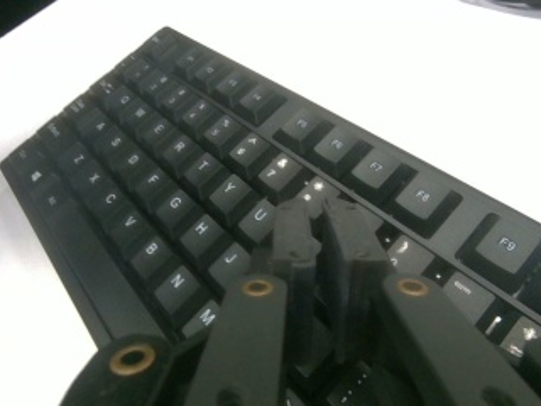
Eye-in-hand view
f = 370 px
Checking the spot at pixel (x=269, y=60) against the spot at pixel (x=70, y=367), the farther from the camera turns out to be the spot at pixel (x=269, y=60).
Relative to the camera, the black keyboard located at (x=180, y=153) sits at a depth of 6 inches.
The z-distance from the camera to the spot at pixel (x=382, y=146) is 5 inches.
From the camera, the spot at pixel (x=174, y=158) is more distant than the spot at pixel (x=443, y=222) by 2 inches.
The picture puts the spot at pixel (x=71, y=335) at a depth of 6 inches.
